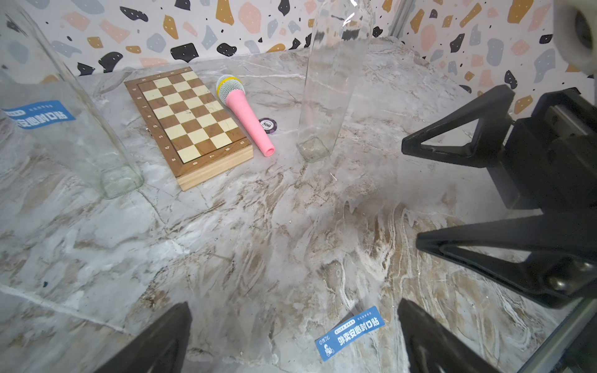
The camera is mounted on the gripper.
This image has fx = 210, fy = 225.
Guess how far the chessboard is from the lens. Its depth is about 32.0 centimeters.
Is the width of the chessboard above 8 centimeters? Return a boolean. true
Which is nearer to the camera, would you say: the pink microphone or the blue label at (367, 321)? The blue label, I think.
